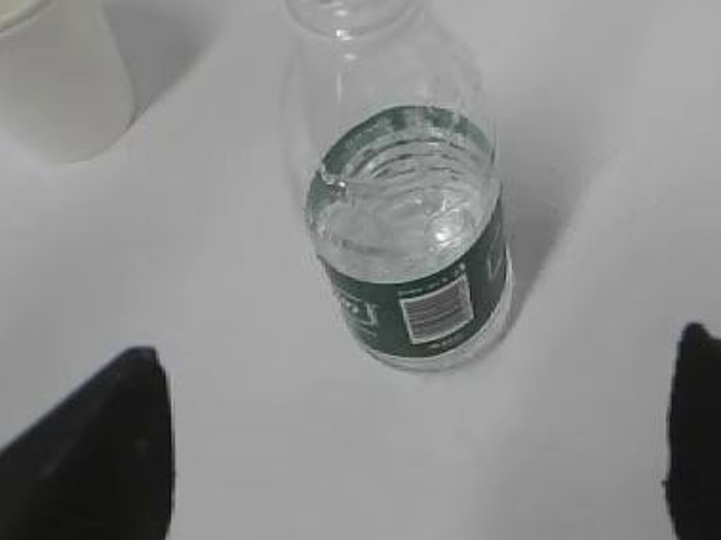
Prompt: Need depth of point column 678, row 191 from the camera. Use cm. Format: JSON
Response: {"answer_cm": 35.0}

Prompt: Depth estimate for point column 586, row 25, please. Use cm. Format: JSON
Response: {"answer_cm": 39.7}

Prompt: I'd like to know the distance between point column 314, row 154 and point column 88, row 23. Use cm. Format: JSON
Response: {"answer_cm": 16.7}

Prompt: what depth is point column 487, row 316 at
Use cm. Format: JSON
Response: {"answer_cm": 30.5}

